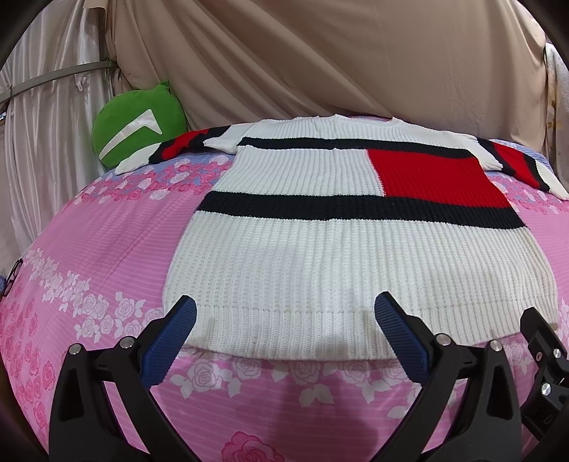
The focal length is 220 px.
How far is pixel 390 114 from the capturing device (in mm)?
467

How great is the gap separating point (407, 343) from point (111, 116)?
84.2 centimetres

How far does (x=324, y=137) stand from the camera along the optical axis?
39.2 centimetres

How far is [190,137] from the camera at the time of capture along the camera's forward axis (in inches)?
17.69

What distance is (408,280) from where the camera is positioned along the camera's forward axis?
5.74 inches

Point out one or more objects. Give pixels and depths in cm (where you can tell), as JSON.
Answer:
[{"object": "knit sweater", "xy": [320, 256], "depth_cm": 17.7}, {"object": "beige curtain", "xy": [320, 53], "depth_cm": 38.9}, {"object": "pink floral bedspread", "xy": [89, 249]}, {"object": "green cushion", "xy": [139, 124], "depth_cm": 51.9}]

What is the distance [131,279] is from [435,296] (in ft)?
0.913

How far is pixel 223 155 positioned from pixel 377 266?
0.341 metres

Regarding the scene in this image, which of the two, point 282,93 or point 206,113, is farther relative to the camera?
point 206,113

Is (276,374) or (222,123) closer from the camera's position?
(276,374)

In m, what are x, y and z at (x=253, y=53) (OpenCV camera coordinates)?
(-0.076, -0.460, 0.426)

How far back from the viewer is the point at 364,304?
0.138 meters

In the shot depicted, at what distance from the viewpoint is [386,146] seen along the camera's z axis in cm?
35.2

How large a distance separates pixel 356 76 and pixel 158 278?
1.846ft

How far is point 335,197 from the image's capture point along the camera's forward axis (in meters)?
0.239

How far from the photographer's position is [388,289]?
0.143m

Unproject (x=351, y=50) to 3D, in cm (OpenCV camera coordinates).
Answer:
(15.8, -41.5, 35.8)

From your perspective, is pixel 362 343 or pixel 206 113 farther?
pixel 206 113
